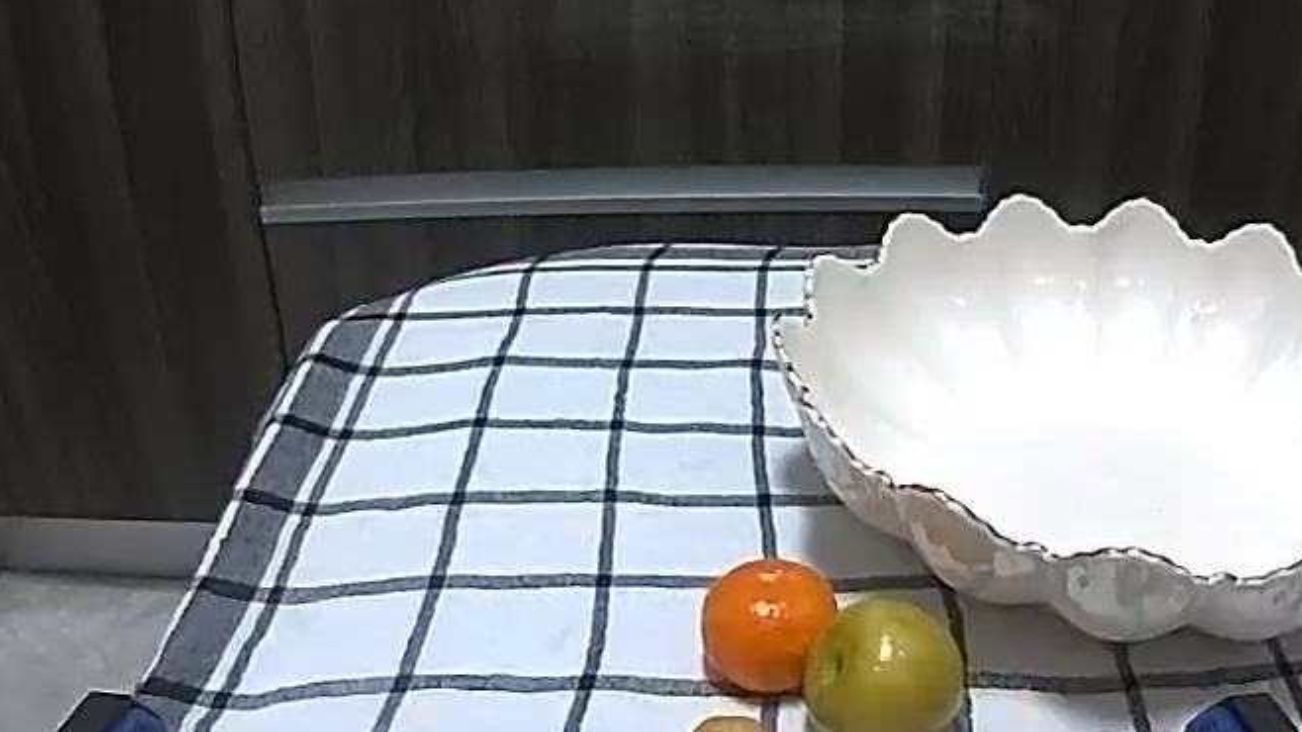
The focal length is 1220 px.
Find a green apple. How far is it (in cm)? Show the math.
Location: (883, 675)
Opposite edges: (816, 645), (954, 714)
Size in the image = √((954 - 816)² + (714 - 645)²) = 154 px
Actual size ≈ 4.6 cm
Distance from the camera = focal length · actual size / size in the image = 1220 · 4.6 / 154 = 36.4 cm
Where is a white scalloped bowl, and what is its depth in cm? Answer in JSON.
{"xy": [1136, 426], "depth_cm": 51.3}
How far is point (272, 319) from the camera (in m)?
1.009
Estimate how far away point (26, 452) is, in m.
1.081
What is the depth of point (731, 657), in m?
0.378
